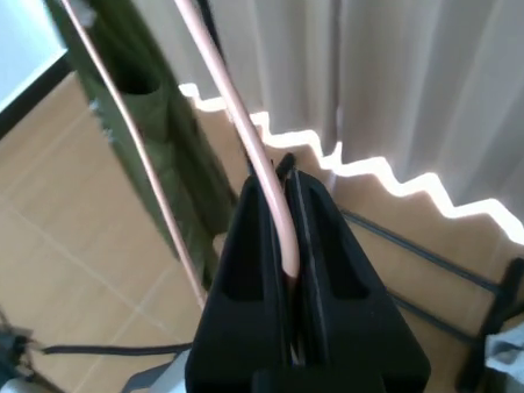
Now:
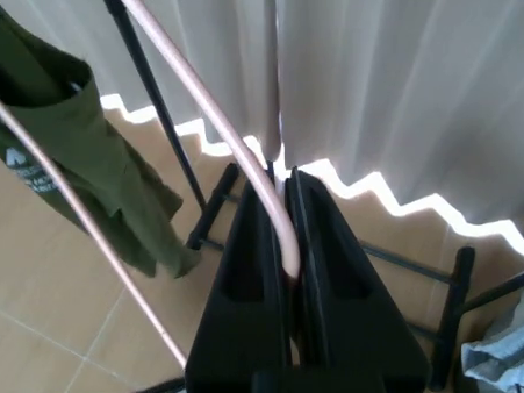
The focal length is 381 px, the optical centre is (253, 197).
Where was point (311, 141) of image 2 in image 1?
[367, 138]
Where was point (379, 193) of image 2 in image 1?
[432, 194]
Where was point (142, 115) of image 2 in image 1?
[214, 102]
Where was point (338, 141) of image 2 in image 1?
[393, 139]
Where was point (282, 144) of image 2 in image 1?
[340, 140]
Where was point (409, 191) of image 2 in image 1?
[462, 194]
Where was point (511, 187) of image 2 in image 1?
out of view
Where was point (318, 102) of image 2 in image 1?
[376, 97]
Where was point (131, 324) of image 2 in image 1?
[182, 286]
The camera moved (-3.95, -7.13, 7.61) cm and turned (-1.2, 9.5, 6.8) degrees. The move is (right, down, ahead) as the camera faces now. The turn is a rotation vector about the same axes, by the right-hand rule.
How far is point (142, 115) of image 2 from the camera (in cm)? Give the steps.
In image 1: (214, 102)
Lens distortion: small
Without the rotation = (214, 102) rotated by (1.2, -9.5, -6.8) degrees = (136, 99)
Disparity in y = 99 - 115 = -16 px
Pixels from centre = 99 - 197 = -98 px
Depth = (focal length * move down - pixels from centre * move ahead) / disparity = (381 * (-7.13) - (-98) * 7.61) / (-16) = (-2716.53 - (-745.78)) / (-16) = -1970.75 / (-16) = 123.2 cm
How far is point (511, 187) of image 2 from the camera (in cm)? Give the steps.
In image 1: out of view, so can't triangulate
Depth: about 94.8 cm
